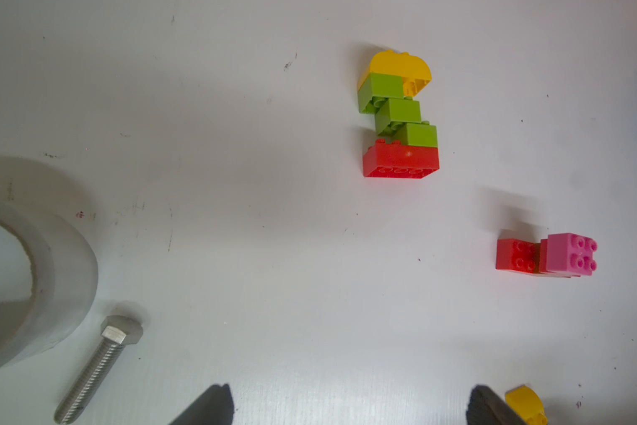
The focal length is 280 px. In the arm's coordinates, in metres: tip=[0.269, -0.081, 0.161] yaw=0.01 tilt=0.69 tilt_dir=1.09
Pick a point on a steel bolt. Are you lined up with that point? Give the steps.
Steel bolt: at (123, 331)
Going straight down, the gripper lands at: (285, 327)
Offset right in the picture ≈ -0.107 m
Offset up in the picture ≈ 0.007 m
Picture right, in the arm's axes = (cos(yaw), sin(yaw)) = (cos(0.01), sin(0.01)) = (1.000, 0.010)
Picture up, in the arm's axes = (-sin(yaw), cos(yaw)) = (-0.010, 1.000)
Move = offset right × picture right + offset up × picture up = -0.107 × (1.000, 0.010) + 0.007 × (-0.010, 1.000) = (-0.107, 0.006) m
New position = tip + move = (0.269, -0.081) + (-0.107, 0.006) = (0.162, -0.075) m
Distance to move = √((-0.107)² + 0.006²) = 0.107 m
Lined up (within 0.02 m)? 0.107 ≥ 0.02, so no
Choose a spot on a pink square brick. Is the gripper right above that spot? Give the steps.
Pink square brick: at (570, 249)
Going straight down, the gripper lands at: (285, 327)
Offset right in the picture ≈ 0.259 m
Offset up in the picture ≈ 0.062 m
Picture right, in the arm's axes = (cos(yaw), sin(yaw)) = (cos(0.01), sin(0.01)) = (1.000, 0.010)
Picture up, in the arm's axes = (-sin(yaw), cos(yaw)) = (-0.010, 1.000)
Move = offset right × picture right + offset up × picture up = 0.259 × (1.000, 0.010) + 0.062 × (-0.010, 1.000) = (0.258, 0.065) m
New position = tip + move = (0.269, -0.081) + (0.258, 0.065) = (0.527, -0.016) m
Distance to move = √(0.258² + 0.065²) = 0.266 m
Lined up (within 0.02 m)? 0.266 ≥ 0.02, so no
